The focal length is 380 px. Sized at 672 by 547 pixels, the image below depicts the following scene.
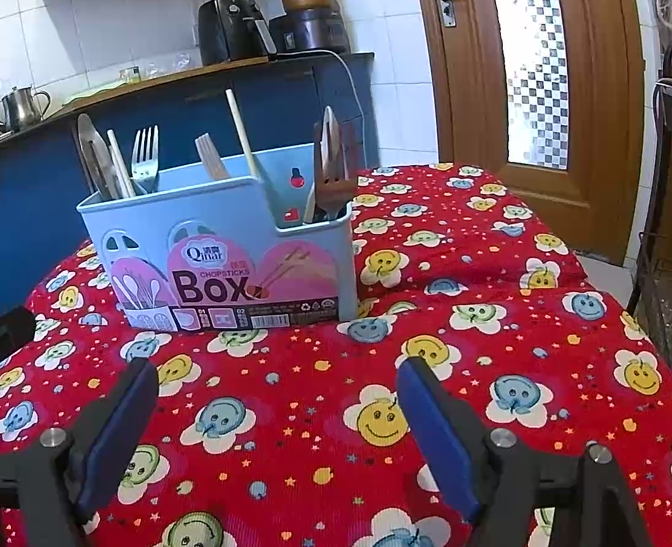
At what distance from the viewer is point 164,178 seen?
0.264 metres

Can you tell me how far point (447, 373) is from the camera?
0.199 metres

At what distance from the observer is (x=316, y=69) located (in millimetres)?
1185

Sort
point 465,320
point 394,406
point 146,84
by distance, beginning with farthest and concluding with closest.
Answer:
point 146,84 → point 465,320 → point 394,406

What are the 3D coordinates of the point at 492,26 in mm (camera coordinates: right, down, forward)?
(623, -894, 1093)

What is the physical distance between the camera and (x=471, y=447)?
7.6 centimetres

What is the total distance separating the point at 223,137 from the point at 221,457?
3.052 feet

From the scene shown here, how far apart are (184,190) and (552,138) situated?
56.59 inches

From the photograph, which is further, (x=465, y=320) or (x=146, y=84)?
(x=146, y=84)

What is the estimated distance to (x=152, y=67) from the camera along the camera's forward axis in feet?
3.749

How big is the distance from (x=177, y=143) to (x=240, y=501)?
0.871 metres

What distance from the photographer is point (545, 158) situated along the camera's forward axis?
4.122 feet

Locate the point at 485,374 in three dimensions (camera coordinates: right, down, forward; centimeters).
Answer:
(8.5, 5.6, 19.4)

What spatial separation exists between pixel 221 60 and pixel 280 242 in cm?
119.5

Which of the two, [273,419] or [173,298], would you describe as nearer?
[273,419]

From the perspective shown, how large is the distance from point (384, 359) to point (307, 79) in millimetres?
1182

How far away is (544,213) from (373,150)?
789mm

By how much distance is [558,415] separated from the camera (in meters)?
0.160

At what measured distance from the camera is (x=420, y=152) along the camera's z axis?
1.552m

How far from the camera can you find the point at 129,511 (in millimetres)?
135

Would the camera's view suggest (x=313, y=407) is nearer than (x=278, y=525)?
No

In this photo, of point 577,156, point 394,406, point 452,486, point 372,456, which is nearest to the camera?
point 452,486

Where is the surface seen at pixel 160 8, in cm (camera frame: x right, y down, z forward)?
(-63.9, -104.1, 108.2)
